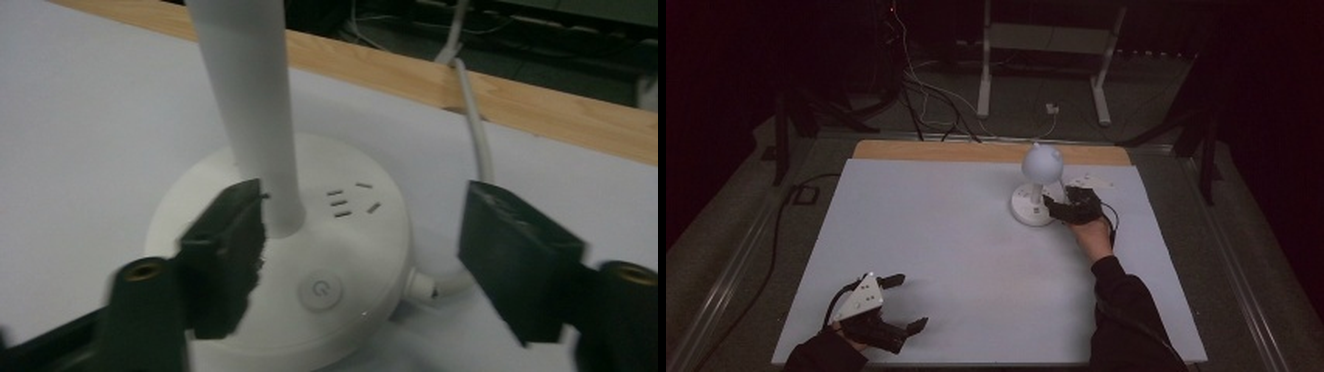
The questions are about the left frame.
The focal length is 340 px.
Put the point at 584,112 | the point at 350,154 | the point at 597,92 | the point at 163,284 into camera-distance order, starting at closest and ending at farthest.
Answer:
the point at 163,284
the point at 350,154
the point at 584,112
the point at 597,92

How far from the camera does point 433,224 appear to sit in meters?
0.183

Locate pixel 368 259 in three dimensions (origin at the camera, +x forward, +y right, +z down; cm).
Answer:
(13.6, 1.6, 2.9)

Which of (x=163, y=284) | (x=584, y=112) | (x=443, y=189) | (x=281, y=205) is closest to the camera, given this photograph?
(x=163, y=284)

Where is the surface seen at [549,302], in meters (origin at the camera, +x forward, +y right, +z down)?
(0.066, 0.044, 0.023)

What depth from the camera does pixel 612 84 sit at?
1.291m

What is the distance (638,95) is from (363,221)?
1614 millimetres

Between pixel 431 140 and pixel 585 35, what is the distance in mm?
1810

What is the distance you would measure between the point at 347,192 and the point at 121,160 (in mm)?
154

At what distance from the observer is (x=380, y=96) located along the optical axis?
257 millimetres

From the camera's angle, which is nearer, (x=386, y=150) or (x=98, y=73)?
(x=386, y=150)

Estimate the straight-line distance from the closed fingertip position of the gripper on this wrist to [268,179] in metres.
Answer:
0.032

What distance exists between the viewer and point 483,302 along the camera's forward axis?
15.4 cm

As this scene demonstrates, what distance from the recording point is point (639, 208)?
0.619ft

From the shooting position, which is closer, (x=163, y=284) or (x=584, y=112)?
(x=163, y=284)

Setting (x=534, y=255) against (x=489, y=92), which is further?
(x=489, y=92)

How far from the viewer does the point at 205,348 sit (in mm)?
119

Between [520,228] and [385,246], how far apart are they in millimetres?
72

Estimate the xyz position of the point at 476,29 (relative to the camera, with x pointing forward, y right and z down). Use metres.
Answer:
(1.531, 0.684, -0.718)

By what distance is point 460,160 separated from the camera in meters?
0.214

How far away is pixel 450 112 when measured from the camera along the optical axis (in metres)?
0.245

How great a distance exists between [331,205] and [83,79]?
0.256m

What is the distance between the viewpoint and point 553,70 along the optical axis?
1.353m

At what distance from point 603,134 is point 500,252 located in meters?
0.253

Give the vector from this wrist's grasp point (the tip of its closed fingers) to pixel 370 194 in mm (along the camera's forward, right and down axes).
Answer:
(46, 11, -5)

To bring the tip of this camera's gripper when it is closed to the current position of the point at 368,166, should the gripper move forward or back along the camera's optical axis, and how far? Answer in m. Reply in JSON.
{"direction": "forward", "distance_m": 0.058}

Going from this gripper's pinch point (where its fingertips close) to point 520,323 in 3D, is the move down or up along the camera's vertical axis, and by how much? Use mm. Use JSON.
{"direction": "down", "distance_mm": 21}
